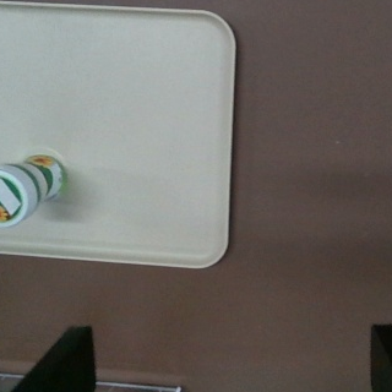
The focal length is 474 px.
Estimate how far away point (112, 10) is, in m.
0.47
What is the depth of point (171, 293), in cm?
53.4
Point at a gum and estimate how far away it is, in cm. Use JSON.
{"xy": [15, 192], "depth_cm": 42.7}
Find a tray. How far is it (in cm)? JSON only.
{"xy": [135, 78], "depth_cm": 48.3}
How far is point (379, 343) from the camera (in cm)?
12.6
